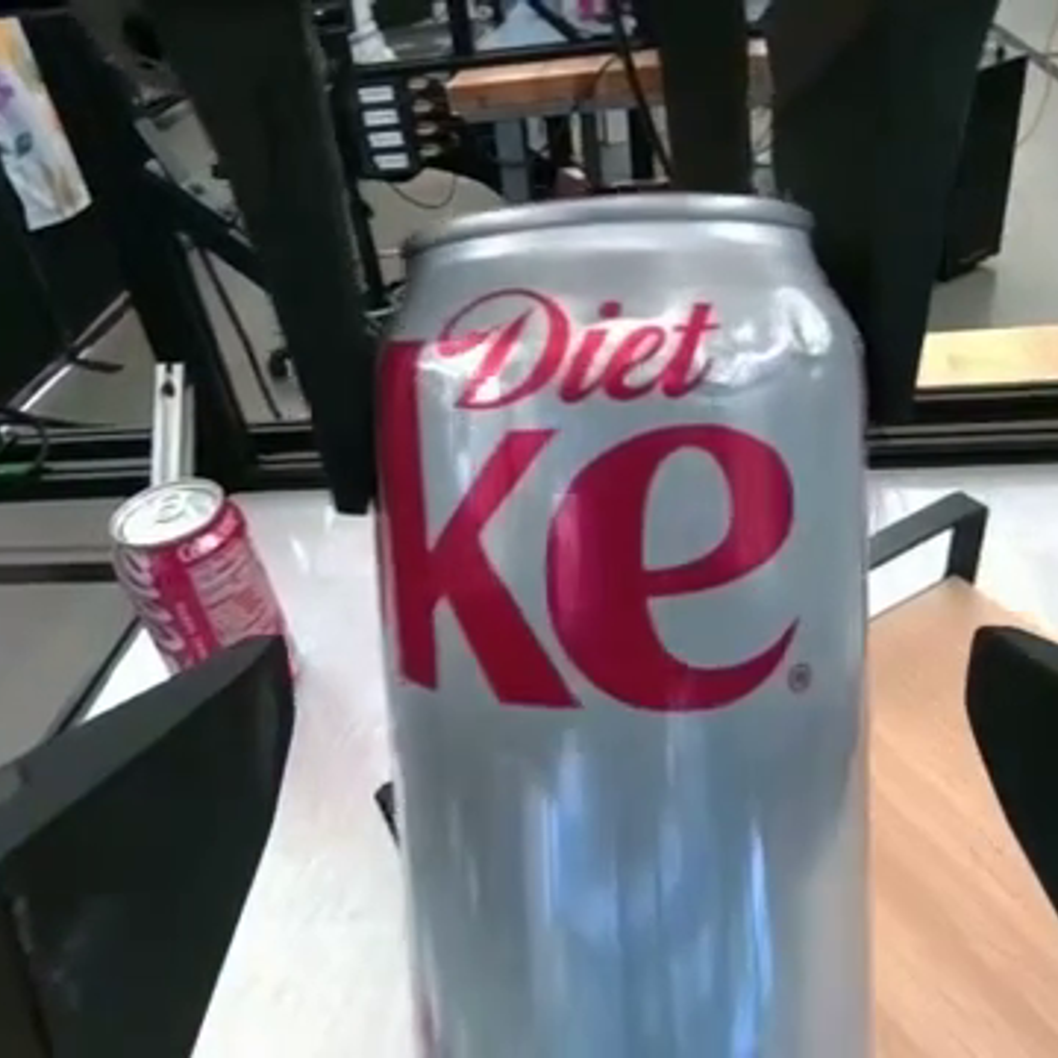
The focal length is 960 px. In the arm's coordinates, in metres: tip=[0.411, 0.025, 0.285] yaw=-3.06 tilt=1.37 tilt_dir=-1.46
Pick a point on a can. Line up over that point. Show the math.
Can: at (621, 589)
Where the gripper would land: (636, 688)
Offset right in the picture ≈ -0.001 m
Offset up in the picture ≈ 0.000 m
Picture right, in the arm's axes = (cos(yaw), sin(yaw)) = (cos(-3.06), sin(-3.06)) = (-0.997, -0.082)
Picture up, in the arm's axes = (-sin(yaw), cos(yaw)) = (0.082, -0.997)
Move = offset right · picture right + offset up · picture up = -0.001 · (-0.997, -0.082) + 0.000 · (0.082, -0.997) = (0.001, 0.000) m
Goal = tip + move = (0.411, 0.025) + (0.001, 0.000) = (0.412, 0.025) m
Distance to move = √(0.001² + 0.000²) = 0.001 m
Lined up already (within 0.02 m)? 0.001 < 0.02, so yes
